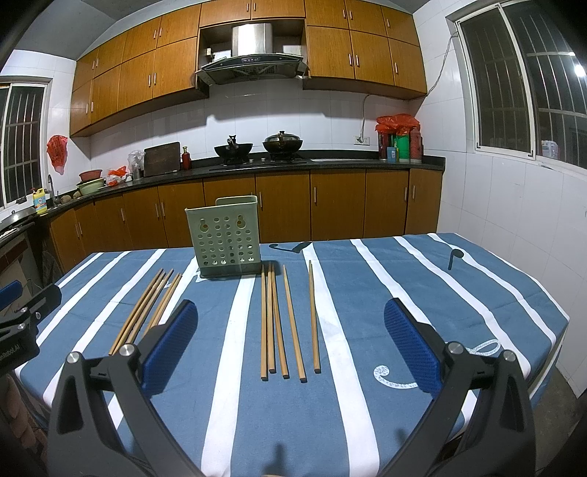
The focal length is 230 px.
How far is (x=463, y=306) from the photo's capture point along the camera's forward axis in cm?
29.2

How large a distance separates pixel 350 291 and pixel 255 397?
24.0 centimetres

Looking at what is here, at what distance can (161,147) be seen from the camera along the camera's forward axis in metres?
1.826

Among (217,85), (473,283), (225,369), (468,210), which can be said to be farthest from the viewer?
(217,85)

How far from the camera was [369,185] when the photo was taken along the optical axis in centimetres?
159.1

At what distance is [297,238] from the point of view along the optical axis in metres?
1.712

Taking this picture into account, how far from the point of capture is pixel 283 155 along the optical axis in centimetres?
170.3

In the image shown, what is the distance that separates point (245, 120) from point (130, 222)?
1.378m

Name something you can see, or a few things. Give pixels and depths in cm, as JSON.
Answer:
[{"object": "holder", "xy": [228, 239], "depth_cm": 40.9}]

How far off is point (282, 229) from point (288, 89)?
1.344 m

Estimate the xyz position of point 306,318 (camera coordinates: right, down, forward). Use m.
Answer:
(0.022, 0.116, 0.318)

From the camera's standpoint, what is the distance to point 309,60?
138.8 cm

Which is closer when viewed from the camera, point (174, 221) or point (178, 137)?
point (174, 221)

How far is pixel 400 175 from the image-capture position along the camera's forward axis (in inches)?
61.97

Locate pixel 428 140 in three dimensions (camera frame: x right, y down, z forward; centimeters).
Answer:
(129.4, -93.7, 170.1)

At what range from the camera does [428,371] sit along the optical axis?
64mm

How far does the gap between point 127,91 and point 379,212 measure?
2.483 meters

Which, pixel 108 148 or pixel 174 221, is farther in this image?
pixel 108 148
